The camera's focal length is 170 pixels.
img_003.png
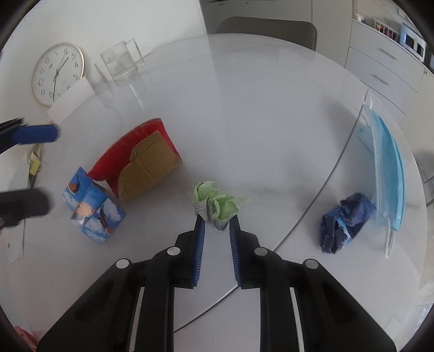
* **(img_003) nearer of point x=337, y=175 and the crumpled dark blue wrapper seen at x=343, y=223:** The crumpled dark blue wrapper seen at x=343, y=223
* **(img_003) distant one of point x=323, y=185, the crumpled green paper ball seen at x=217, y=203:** Point x=323, y=185
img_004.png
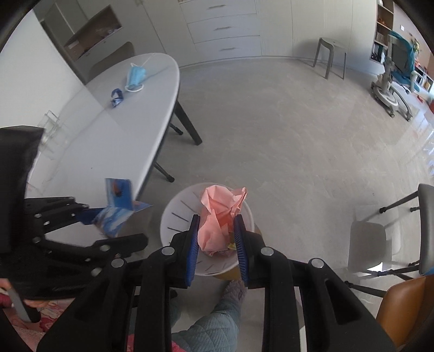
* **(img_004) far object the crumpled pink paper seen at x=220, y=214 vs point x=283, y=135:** Point x=283, y=135
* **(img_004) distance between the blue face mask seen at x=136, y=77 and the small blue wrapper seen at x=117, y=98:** 8.1 centimetres
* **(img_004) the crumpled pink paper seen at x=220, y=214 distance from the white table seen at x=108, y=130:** 37.0 centimetres
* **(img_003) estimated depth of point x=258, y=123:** 19.4 centimetres
